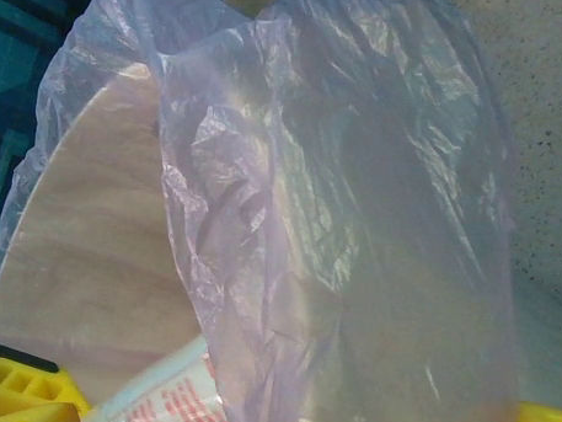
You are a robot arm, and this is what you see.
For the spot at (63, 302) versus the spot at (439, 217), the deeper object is the spot at (63, 302).
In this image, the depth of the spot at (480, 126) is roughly 3.8 inches.
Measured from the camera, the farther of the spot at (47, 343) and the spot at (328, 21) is the spot at (47, 343).
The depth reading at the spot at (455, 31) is 4.2 inches.
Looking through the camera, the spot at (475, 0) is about 17.8 inches away.
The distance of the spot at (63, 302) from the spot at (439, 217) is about 10.2 inches.
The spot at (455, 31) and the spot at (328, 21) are 1.1 inches apart.
